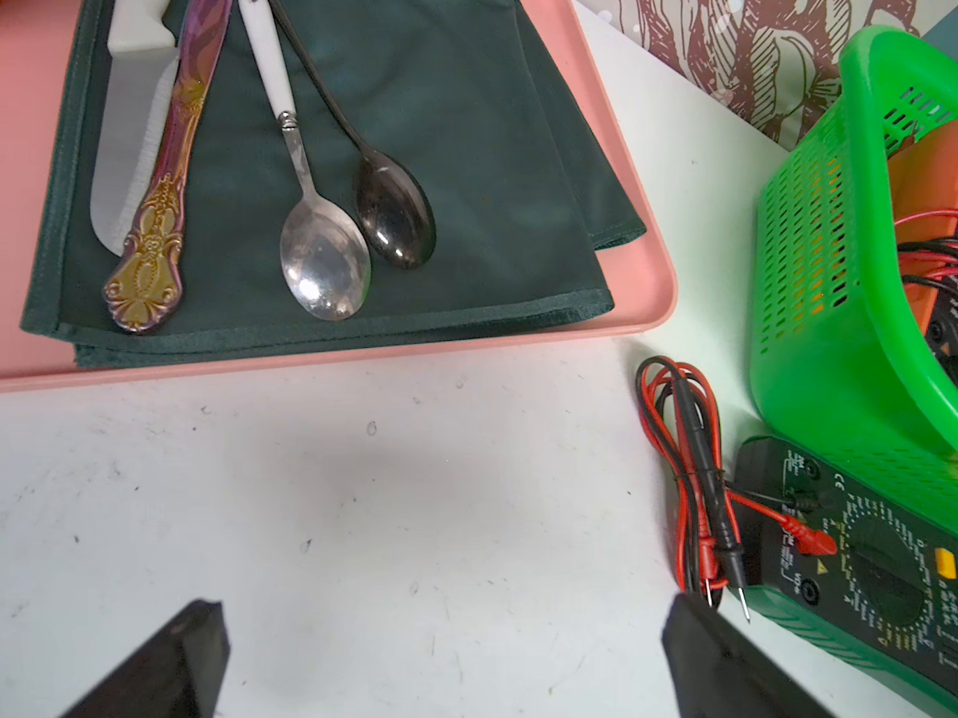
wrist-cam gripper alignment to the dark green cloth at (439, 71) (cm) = left by 0.4 and up by 10.0
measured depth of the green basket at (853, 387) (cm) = 20.8
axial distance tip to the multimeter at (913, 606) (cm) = 8.2
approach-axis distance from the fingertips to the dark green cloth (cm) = 24.3
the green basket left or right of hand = right
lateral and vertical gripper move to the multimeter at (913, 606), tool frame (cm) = right by 21.8 and down by 11.0
